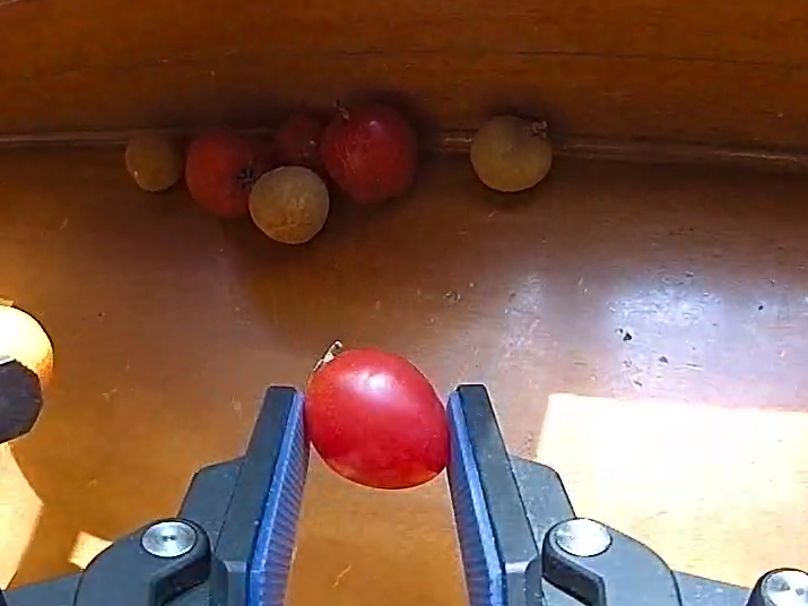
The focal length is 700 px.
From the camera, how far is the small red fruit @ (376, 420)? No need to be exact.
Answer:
4 inches
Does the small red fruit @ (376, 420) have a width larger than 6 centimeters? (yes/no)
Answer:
No
